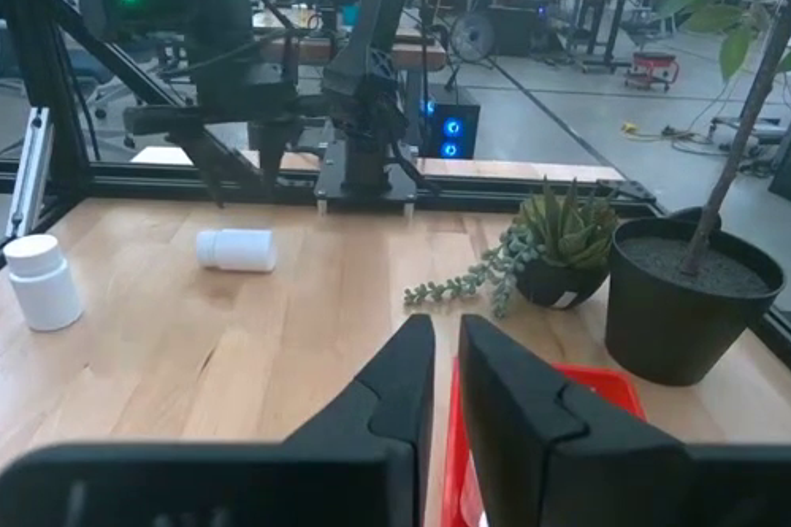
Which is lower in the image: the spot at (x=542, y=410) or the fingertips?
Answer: the spot at (x=542, y=410)
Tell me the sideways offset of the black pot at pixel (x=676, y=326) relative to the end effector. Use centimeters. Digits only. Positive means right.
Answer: 18.9
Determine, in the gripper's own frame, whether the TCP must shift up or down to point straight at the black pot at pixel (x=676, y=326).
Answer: down
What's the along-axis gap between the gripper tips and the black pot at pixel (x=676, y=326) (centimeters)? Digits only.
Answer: 23.5
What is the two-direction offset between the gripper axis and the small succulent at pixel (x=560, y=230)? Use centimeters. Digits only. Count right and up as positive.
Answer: 12.6, -7.3
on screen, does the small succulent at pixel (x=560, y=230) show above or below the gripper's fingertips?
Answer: above
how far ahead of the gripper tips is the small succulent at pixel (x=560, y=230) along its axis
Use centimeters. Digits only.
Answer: 32.3
